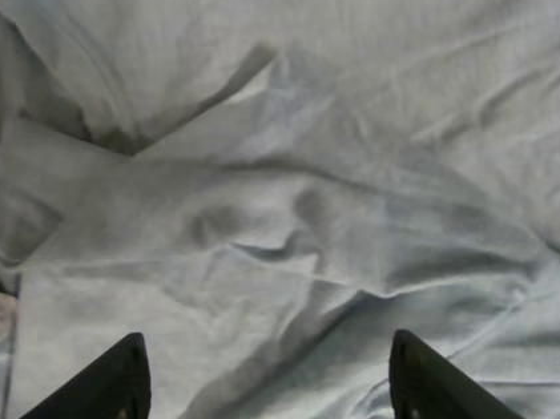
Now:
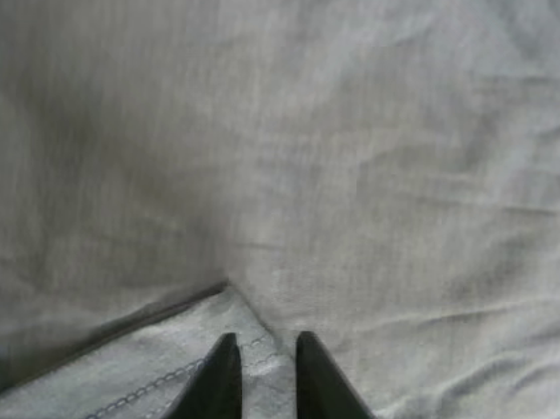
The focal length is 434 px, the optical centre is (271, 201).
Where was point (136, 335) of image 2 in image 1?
[226, 102]
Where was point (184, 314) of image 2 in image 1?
[259, 82]
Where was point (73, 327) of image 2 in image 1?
[187, 106]
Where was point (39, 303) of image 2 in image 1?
[161, 94]
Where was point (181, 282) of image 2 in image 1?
[251, 60]
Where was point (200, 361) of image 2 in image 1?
[278, 113]
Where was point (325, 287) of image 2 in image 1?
[359, 43]
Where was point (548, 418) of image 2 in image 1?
out of view
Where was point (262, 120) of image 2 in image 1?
out of view
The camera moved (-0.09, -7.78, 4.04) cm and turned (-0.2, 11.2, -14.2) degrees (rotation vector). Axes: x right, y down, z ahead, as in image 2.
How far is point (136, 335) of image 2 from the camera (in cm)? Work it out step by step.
Same point in image 1: (226, 102)
Lens distortion: small
Without the rotation = (226, 102) rotated by (0.2, -11.2, 14.2) degrees = (166, 78)
Parallax in y = 78 − 335 = -257 px
Pixels from centre = 78 − 201 = -123 px
Depth = (focal length × move down − pixels from centre × move ahead) / parallax = (434 × (-7.78) − (-123) × 4.04) / (-257) = (-3376.52 − (-496.92)) / (-257) = -2879.6 / (-257) = 11.2 cm
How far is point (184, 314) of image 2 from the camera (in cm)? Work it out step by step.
Same point in image 1: (259, 82)
Lens distortion: small
Without the rotation = (259, 82) rotated by (0.2, -11.2, 14.2) degrees = (204, 68)
Parallax in y = 68 − 314 = -246 px
Pixels from centre = 68 − 201 = -133 px
Depth = (focal length × move down − pixels from centre × move ahead) / parallax = (434 × (-7.78) − (-133) × 4.04) / (-246) = (-3376.52 − (-537.32)) / (-246) = -2839.2 / (-246) = 11.5 cm
